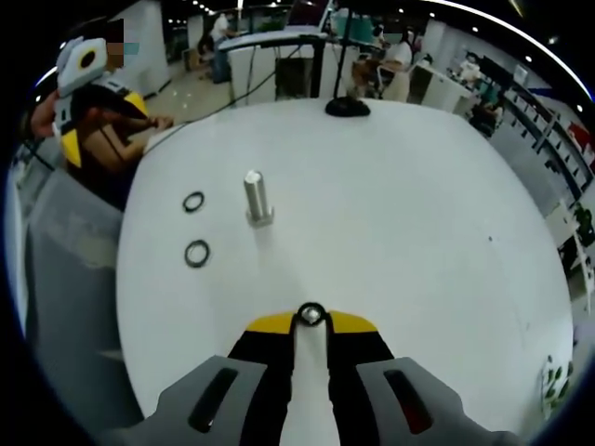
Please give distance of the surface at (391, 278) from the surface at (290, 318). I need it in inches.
5.8in
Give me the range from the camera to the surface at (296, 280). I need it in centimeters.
19.5cm
